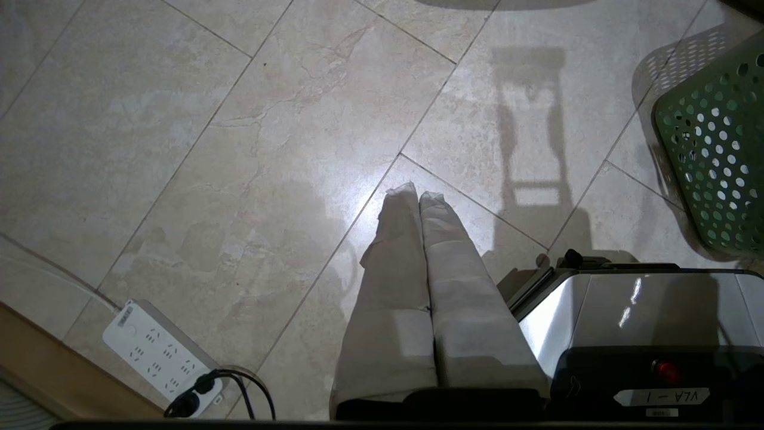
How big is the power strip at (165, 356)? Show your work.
True span ≈ 18.4 cm
Opposite edges: (118, 314), (194, 383)
Apparent span = √((194 − 118)² + (383 − 314)²) = 103 px
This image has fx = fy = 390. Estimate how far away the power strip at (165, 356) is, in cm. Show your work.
Depth = focal length × true span / apparent span = 390 × 18.4 / 103 = 69.7 cm
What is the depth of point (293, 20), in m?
0.741
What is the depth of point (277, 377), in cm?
70.4
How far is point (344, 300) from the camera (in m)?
0.710
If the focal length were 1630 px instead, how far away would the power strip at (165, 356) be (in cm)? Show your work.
Depth = focal length × true span / apparent span = 1630 × 18.4 / 103 = 291.2 cm
